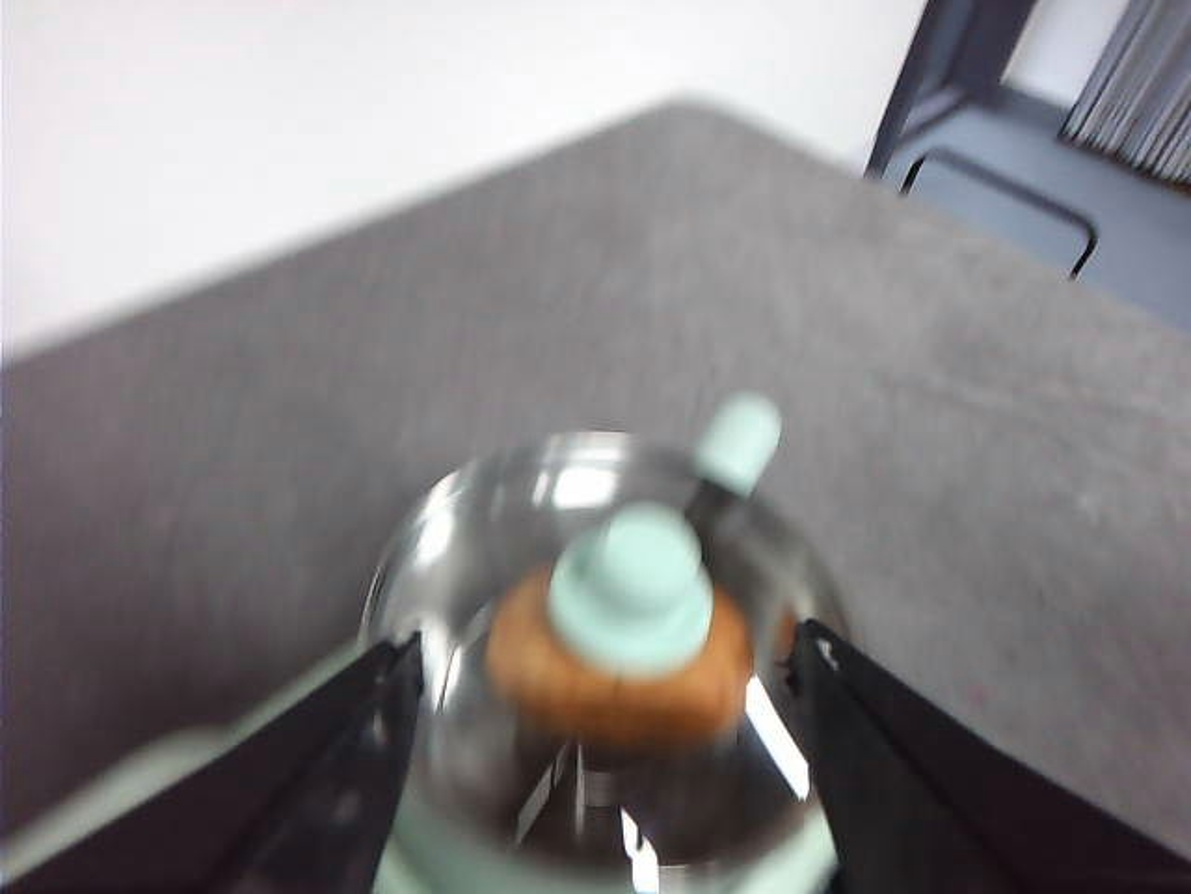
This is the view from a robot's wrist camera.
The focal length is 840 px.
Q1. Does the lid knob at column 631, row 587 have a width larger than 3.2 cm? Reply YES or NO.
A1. YES

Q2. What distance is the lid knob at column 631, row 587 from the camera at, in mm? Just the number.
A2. 230

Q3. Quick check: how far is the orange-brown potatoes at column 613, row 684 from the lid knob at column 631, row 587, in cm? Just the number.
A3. 4.0

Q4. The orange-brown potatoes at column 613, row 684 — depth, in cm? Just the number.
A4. 25.3

